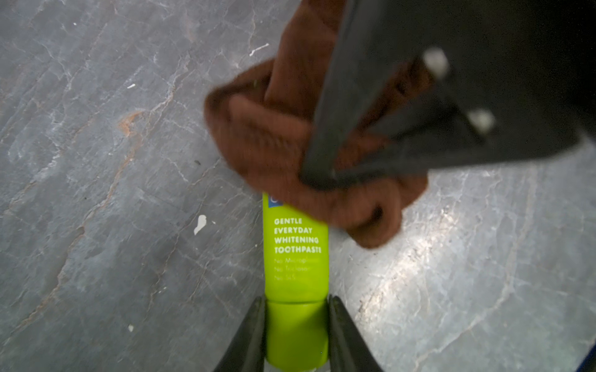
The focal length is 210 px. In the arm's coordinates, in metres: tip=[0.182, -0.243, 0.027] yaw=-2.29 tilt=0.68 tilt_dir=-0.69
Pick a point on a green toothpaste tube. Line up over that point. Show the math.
Green toothpaste tube: pixel (295, 254)
Spot straight below the gripper: (296, 305)
Gap right in the picture: about 0.001 m
Gap up in the picture: about 0.022 m
Picture right, in the arm's axes = (cos(yaw), sin(yaw)) = (cos(-2.29), sin(-2.29)) = (-0.659, -0.752)
Picture up, in the arm's axes = (-sin(yaw), cos(yaw)) = (0.752, -0.659)
Move = gap right * picture right + gap up * picture up = 0.001 * (-0.659, -0.752) + 0.022 * (0.752, -0.659) = (0.016, -0.015) m
Target = tip + move = (0.182, -0.243) + (0.016, -0.015) = (0.198, -0.258) m
Length of the move = sqrt(0.016^2 + (-0.015)^2) = 0.022 m
Lined up to begin with (within 0.02 m)? 0.022 >= 0.02, so no
